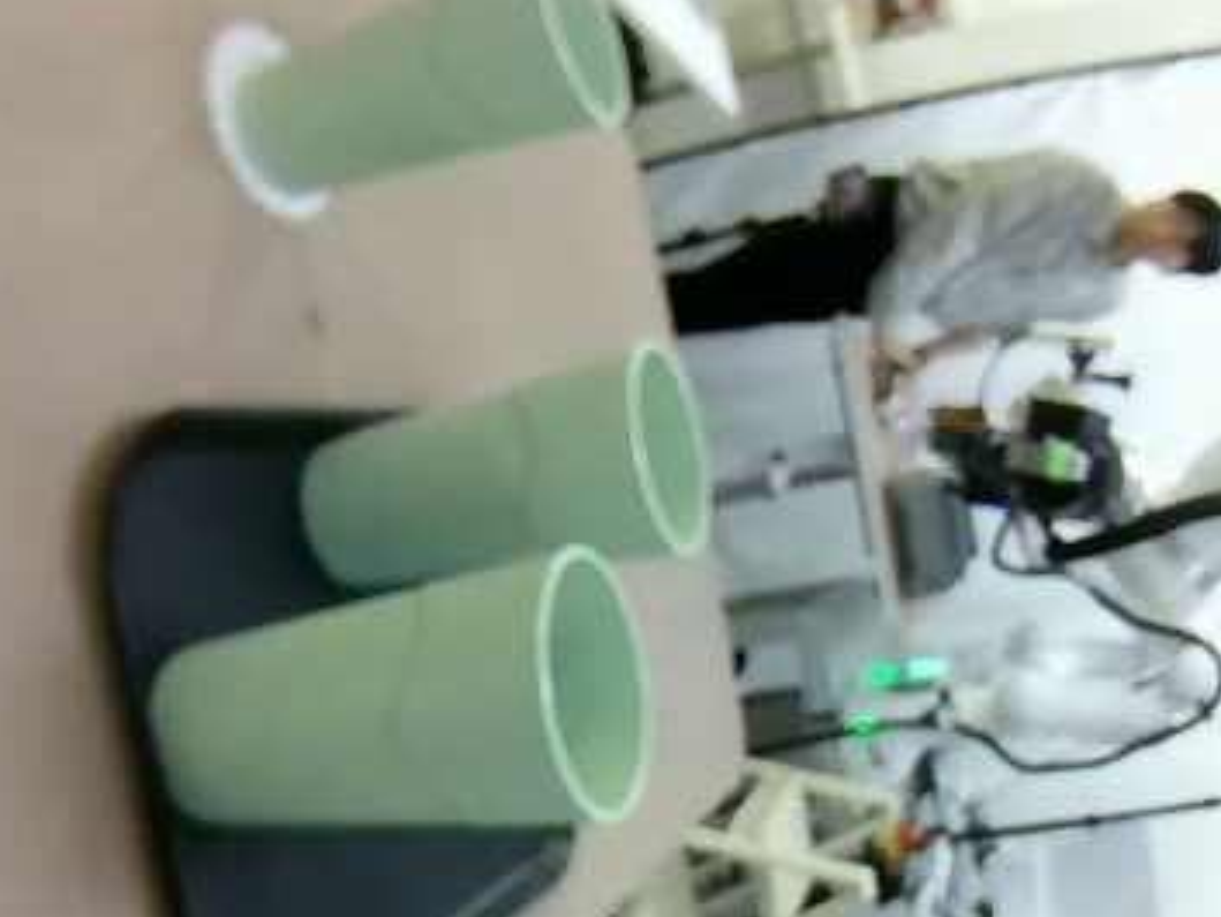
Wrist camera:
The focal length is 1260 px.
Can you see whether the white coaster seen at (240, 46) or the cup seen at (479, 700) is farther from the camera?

the white coaster

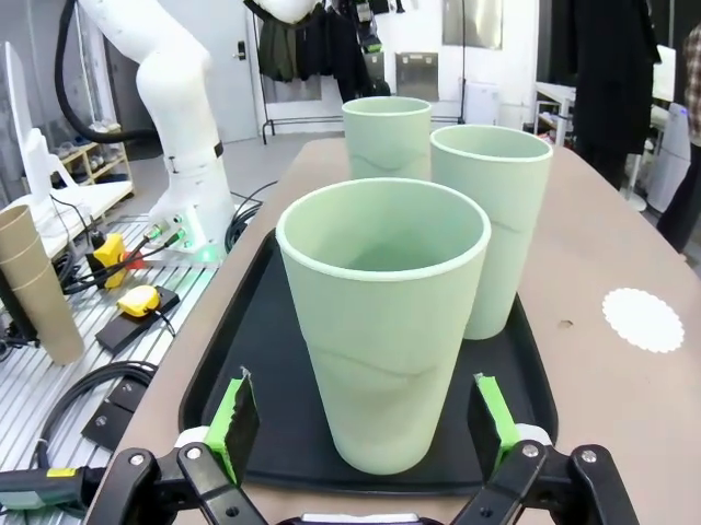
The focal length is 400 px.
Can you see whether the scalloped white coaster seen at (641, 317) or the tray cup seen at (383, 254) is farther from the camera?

the scalloped white coaster

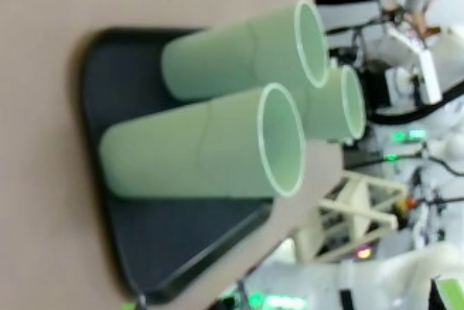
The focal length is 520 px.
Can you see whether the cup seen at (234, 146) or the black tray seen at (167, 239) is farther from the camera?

the black tray

